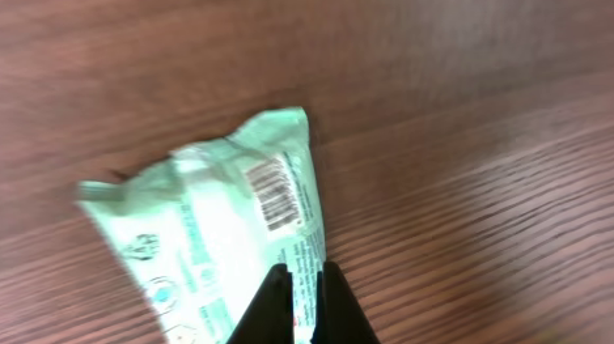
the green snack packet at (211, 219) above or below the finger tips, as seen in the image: above
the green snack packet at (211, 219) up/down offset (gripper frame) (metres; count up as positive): -0.021
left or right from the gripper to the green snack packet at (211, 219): left
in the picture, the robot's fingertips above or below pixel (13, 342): above
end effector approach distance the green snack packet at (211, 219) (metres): 0.052
